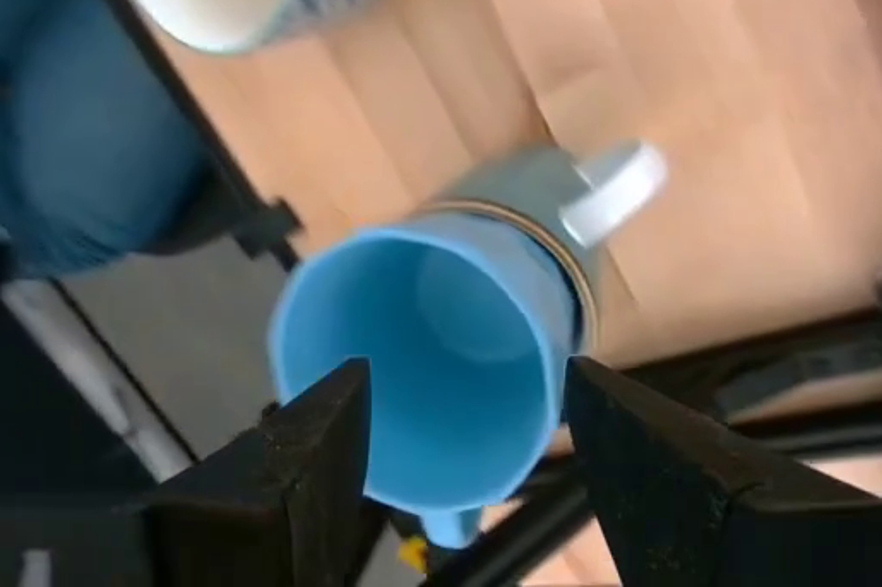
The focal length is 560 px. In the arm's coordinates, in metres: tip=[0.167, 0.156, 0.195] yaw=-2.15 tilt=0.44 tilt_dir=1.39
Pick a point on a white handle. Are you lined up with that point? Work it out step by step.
White handle: at (617, 183)
Going straight down, the gripper lands at: (575, 196)
Gap right in the picture ≈ 0.013 m
Gap up in the picture ≈ 0.007 m
Picture right, in the arm's axes = (cos(yaw), sin(yaw)) = (cos(-2.15), sin(-2.15)) = (-0.547, -0.837)
Picture up, in the arm's axes = (-sin(yaw), cos(yaw)) = (0.837, -0.547)
Move = gap right × picture right + gap up × picture up = 0.013 × (-0.547, -0.837) + 0.007 × (0.837, -0.547) = (-0.001, -0.015) m
Target = tip + move = (0.167, 0.156) + (-0.001, -0.015) = (0.166, 0.141) m
Distance to move = √((-0.001)² + (-0.015)²) = 0.015 m
Lined up (within 0.02 m)? 0.015 < 0.02, so yes
